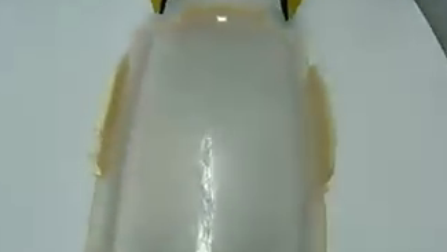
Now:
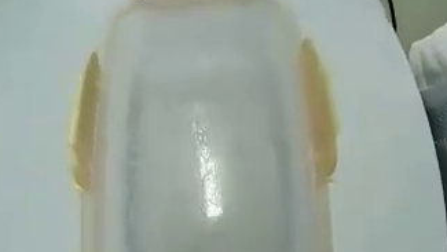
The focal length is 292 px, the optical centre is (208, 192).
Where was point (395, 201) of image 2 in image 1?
out of view
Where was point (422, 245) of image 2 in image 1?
[408, 15]
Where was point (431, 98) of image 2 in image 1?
out of view
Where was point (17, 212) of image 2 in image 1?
out of view
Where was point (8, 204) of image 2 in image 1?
out of view
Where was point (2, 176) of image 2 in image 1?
out of view
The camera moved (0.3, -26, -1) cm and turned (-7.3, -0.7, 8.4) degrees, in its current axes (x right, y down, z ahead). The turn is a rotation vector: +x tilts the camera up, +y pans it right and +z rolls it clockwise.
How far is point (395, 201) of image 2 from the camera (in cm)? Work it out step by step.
Match in image 1: out of view, so can't triangulate
Depth ≈ 18.2 cm
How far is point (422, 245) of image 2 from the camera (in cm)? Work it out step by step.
Match in image 1: (408, 15)
Lens distortion: too large to triangulate
Depth ≈ 17.5 cm
